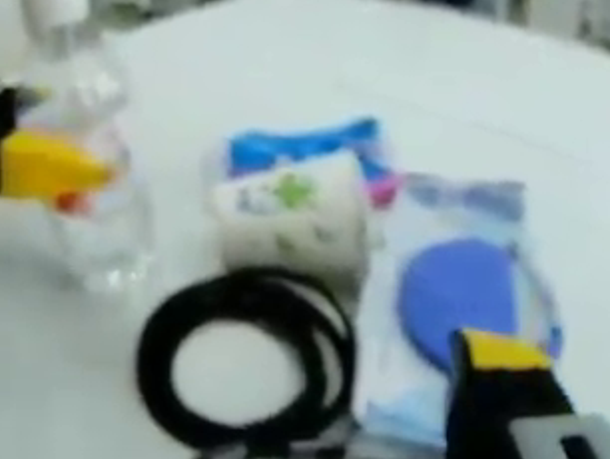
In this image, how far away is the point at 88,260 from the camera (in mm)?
214

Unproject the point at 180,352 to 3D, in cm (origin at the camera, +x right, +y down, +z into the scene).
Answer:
(-6.2, 6.6, 21.1)

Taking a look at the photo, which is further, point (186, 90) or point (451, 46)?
point (451, 46)

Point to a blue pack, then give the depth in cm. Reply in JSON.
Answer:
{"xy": [307, 146], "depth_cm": 32.2}

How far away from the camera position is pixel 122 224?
0.210 meters

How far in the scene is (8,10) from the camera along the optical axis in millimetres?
1395

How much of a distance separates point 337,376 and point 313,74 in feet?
1.346

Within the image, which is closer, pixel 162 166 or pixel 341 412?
pixel 341 412

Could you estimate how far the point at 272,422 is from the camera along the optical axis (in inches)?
6.97

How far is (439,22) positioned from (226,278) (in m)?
0.791

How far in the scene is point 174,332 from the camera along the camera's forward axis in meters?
0.213

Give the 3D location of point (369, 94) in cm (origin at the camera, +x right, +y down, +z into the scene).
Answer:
(8.0, -15.3, 47.8)

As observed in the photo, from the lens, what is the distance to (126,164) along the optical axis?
0.196 metres

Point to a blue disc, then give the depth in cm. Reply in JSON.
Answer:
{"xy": [459, 296], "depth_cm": 23.7}

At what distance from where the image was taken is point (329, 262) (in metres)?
0.235

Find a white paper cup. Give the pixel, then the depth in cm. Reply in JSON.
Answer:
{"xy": [292, 222], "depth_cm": 22.5}

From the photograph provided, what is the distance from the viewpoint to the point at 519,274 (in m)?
0.256

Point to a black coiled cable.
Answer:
(248, 360)

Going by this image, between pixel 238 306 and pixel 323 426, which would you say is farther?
pixel 238 306

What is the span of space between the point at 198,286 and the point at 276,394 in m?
0.075

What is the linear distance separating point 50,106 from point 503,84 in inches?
22.27
